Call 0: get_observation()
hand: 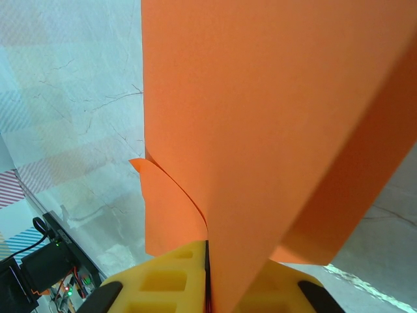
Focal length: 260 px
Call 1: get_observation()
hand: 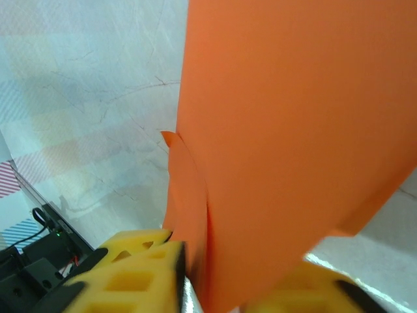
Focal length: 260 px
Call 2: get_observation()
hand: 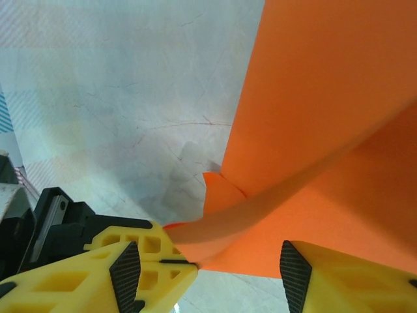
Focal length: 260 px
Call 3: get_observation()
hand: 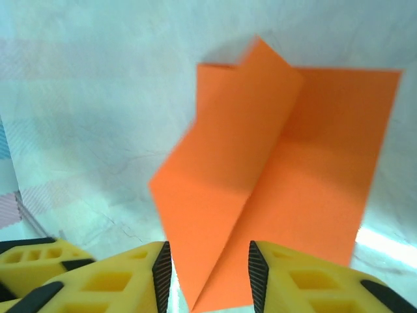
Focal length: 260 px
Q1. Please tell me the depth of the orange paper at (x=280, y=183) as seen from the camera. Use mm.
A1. 127 millimetres.

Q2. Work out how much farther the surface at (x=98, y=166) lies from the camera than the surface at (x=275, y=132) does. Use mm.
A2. 149 millimetres.

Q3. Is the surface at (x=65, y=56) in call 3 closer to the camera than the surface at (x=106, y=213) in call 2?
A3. Yes.

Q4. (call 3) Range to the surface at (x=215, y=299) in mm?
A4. 181 millimetres.

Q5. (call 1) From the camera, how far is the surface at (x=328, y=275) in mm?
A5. 64 millimetres.

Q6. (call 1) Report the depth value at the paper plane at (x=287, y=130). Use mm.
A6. 86 millimetres.

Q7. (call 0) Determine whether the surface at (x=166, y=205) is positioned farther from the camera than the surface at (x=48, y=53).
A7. No.

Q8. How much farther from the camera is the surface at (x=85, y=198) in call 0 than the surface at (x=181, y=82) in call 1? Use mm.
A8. 138 millimetres.

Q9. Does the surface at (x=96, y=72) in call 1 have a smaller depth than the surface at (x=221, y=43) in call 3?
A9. No.

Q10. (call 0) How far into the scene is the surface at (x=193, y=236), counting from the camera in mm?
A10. 128 millimetres.

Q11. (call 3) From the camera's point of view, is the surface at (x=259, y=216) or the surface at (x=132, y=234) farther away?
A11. The surface at (x=132, y=234).

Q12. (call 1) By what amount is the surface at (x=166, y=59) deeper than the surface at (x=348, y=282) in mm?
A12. 64 millimetres.

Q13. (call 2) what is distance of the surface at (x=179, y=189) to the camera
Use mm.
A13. 181 millimetres.

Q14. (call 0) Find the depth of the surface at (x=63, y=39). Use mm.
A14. 160 millimetres.

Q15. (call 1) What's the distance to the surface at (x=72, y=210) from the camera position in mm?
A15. 368 millimetres.

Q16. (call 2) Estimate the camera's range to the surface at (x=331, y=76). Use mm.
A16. 94 millimetres.

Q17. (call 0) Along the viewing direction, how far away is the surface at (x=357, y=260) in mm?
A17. 78 millimetres.

